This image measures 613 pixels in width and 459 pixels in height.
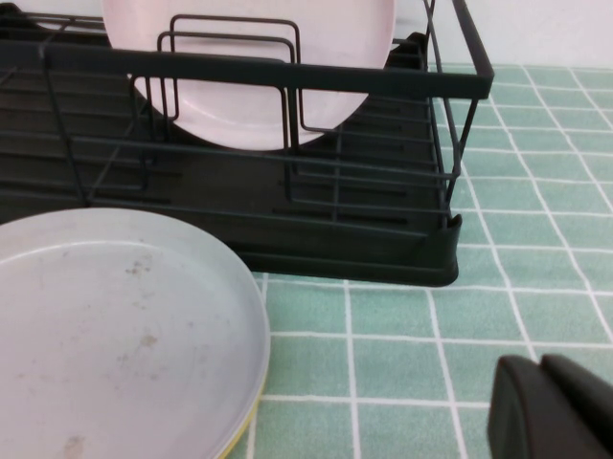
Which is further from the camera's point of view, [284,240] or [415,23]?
[415,23]

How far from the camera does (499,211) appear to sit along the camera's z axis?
38.5 cm

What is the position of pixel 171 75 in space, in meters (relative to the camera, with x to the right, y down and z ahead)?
(-0.059, -0.075, 0.270)

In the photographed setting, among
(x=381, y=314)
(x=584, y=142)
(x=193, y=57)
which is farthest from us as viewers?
(x=584, y=142)

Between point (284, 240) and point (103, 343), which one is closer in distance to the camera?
point (103, 343)

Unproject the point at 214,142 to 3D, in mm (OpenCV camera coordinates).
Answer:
(-59, -66, 404)

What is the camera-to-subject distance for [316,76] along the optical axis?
10.34 inches

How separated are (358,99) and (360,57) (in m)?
0.027

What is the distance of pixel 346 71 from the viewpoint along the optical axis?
0.260m

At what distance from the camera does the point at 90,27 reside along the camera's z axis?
547mm

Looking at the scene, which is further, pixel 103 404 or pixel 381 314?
pixel 381 314

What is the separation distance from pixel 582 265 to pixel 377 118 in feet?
0.598

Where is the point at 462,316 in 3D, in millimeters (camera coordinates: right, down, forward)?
(89, 44, 315)

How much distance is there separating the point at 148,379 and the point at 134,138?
20.4 centimetres

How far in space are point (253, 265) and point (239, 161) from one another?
0.320ft

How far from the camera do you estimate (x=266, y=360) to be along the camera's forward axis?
0.859ft

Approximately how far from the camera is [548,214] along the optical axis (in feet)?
1.264

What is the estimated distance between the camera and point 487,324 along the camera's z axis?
0.312 m

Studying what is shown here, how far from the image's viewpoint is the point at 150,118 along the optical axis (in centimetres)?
41.4

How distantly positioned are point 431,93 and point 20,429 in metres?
0.236

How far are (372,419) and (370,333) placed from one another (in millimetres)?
50

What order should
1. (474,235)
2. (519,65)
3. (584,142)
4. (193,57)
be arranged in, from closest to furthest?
(193,57) < (474,235) < (584,142) < (519,65)

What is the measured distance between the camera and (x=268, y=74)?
0.869 feet
